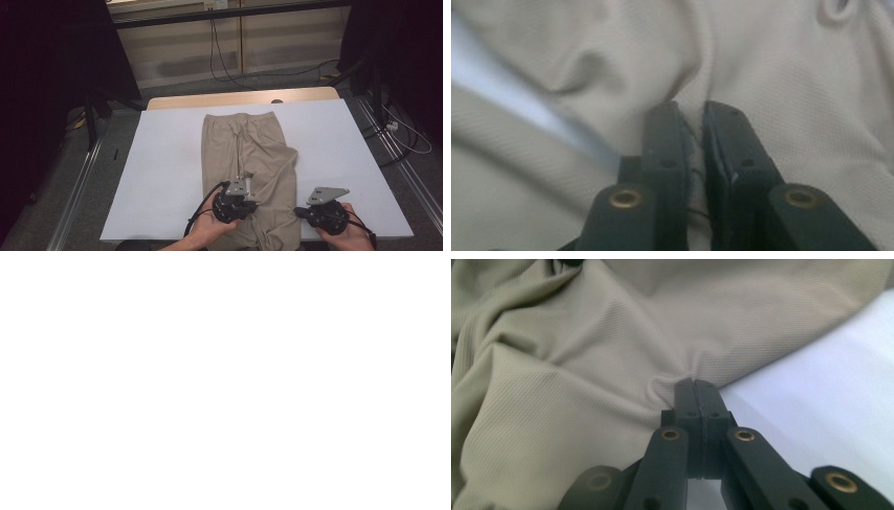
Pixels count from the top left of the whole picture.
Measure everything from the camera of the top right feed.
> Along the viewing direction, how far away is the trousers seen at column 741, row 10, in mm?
149 mm.
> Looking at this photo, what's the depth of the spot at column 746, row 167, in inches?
3.0 in.
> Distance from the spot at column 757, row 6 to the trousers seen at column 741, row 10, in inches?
0.3 in.
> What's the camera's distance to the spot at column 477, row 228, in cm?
8.9 cm.
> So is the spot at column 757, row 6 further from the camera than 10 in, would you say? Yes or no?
No.
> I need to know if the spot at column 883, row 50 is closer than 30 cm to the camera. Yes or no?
Yes.
